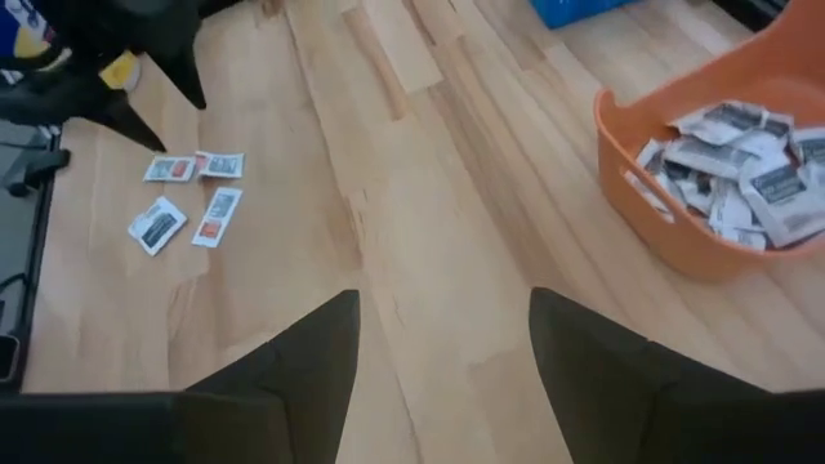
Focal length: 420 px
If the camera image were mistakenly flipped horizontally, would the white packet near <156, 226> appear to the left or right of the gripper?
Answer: Right
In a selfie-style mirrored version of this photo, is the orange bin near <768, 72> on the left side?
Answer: Yes
